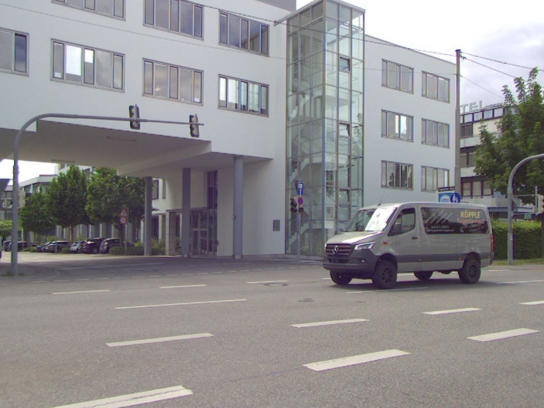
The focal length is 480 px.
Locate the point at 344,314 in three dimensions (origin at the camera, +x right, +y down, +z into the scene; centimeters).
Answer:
(117, 175, 808)

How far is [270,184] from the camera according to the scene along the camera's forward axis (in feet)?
101

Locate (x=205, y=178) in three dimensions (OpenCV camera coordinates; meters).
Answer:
(-5.30, -1.90, 37.67)

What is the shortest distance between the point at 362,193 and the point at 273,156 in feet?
28.7

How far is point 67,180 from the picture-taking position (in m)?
54.1

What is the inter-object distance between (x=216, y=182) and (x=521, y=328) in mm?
29730

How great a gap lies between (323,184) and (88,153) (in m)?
17.6

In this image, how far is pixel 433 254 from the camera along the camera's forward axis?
15.2 metres

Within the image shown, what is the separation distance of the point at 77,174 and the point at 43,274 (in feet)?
145

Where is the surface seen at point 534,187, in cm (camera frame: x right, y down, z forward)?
(1467, -88, 2937)

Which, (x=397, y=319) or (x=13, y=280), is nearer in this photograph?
(x=397, y=319)

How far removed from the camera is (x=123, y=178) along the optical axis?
43.3 m

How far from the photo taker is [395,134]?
3876cm

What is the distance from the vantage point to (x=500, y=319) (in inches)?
316

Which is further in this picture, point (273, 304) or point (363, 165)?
point (363, 165)

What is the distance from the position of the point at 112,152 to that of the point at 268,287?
25.6 meters

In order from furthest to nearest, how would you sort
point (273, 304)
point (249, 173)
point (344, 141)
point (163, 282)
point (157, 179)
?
point (157, 179), point (344, 141), point (249, 173), point (163, 282), point (273, 304)

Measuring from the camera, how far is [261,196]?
31.6m

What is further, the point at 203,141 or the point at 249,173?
the point at 249,173

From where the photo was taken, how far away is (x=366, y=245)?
46.6 feet

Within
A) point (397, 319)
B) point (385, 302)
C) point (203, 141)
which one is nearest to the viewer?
point (397, 319)

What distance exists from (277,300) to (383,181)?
29249 mm

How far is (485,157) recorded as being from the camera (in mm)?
30466
